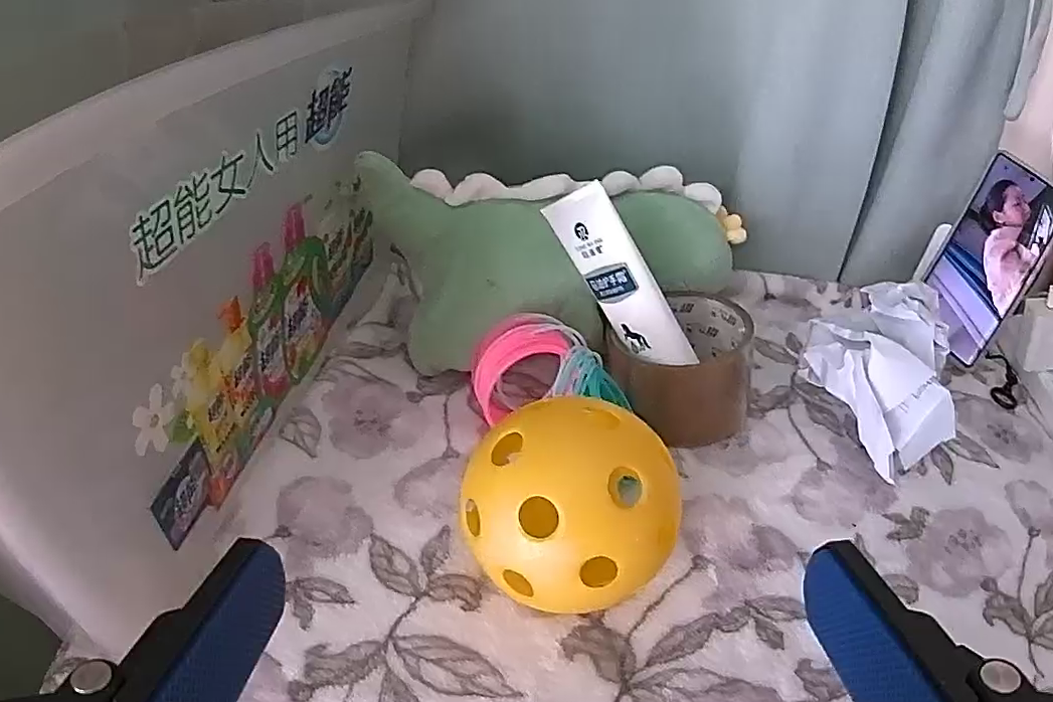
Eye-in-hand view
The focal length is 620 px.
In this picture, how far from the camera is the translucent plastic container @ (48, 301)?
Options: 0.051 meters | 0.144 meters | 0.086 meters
0.144 meters
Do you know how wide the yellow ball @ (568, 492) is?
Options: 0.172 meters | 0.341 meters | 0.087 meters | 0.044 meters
0.087 meters
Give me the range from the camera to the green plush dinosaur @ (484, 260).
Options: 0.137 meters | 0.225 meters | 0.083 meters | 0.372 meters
0.372 meters
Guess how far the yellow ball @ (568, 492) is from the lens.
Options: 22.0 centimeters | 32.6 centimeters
22.0 centimeters
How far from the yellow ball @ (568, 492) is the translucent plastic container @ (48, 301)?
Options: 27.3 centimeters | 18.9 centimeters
18.9 centimeters
